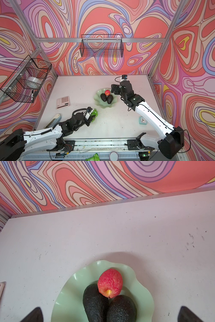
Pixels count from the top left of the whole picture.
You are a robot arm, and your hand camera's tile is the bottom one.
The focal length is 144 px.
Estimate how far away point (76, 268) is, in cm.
44.9
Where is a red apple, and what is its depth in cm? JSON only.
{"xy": [110, 282], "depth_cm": 30.7}
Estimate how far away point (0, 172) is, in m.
0.572
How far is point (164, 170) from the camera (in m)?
0.465
